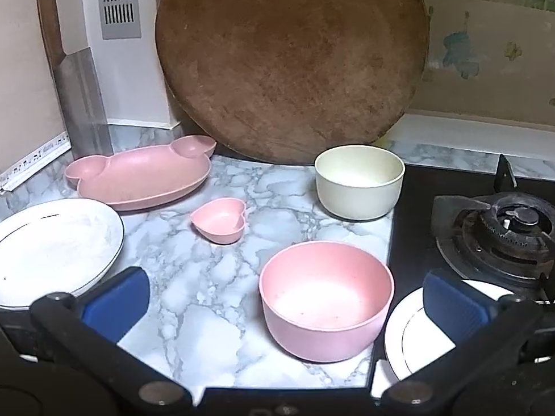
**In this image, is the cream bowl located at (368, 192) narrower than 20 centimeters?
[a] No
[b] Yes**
b

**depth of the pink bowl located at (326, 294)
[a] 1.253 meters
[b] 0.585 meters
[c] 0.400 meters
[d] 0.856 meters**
c

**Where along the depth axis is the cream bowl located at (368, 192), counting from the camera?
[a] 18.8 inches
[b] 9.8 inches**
a

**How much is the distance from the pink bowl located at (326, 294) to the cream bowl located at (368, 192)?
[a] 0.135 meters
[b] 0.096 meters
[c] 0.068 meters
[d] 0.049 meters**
a

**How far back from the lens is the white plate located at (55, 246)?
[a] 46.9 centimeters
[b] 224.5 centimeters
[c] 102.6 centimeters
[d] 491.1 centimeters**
a

